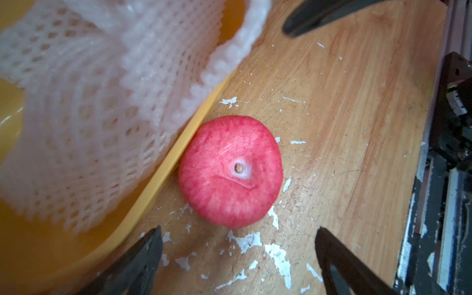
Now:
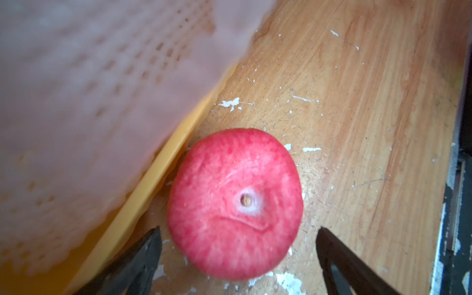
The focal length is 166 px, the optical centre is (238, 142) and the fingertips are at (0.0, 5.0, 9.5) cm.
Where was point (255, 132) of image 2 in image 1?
[246, 117]
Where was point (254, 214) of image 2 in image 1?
[244, 178]
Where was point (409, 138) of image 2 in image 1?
[384, 136]
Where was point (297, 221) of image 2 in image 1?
[276, 184]
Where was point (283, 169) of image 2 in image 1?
[266, 145]
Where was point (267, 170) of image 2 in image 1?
[255, 145]
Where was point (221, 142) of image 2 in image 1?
[220, 123]
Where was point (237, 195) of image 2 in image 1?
[232, 163]
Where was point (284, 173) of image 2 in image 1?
[267, 148]
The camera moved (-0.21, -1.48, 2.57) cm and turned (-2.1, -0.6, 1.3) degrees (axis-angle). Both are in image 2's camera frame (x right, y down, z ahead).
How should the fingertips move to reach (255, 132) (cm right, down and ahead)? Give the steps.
Same point in image 1: (246, 117)
Lens distortion: small
With the camera's turn undone = (246, 117) rotated by (2.1, 0.6, -1.3) degrees = (247, 111)
Shift in y = 111 − 132 = -21 px
Pixels from centre = 111 − 142 = -31 px
Depth = (focal length × move down − pixels from centre × move ahead) ÷ shift = (166 × (-1.48) − (-31) × 2.57) ÷ (-21) = (-245.68 − (-79.67)) ÷ (-21) = -166.01 ÷ (-21) = 7.9 cm
Right of the camera = (x − centre x) × depth ÷ focal length = (255 − 238) × 7.9 ÷ 166 = 0.8 cm
Down from the camera = (y − centre y) × depth ÷ focal length = (132 − 142) × 7.9 ÷ 166 = -0.5 cm
Offset = (right, down, depth) − fingertips = (0.8, -0.5, 7.9) − (0.0, 5.0, 9.5) = (0.8, -5.5, -1.6) cm
If I closed now, would that point be between the fingertips? no
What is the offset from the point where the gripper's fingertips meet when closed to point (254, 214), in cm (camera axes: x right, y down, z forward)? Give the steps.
Same point in image 1: (244, 178)
Lens distortion: small
With the camera's turn undone = (244, 178) rotated by (2.1, 0.6, -1.3) degrees = (246, 172)
Shift in y = 172 − 214 = -42 px
Pixels from centre = 172 − 142 = 30 px
Depth = (focal length × move down − pixels from centre × move ahead) ÷ shift = (166 × (-1.48) − 30 × 2.57) ÷ (-42) = (-245.68 − 77.1) ÷ (-42) = -322.78 ÷ (-42) = 7.7 cm
Right of the camera ≈ 0.7 cm
Down from the camera ≈ 3.1 cm
Offset = (right, down, depth) − fingertips = (0.7, 3.1, 7.7) − (0.0, 5.0, 9.5) = (0.7, -1.9, -1.8) cm
If I closed now, would that point be between the fingertips? no
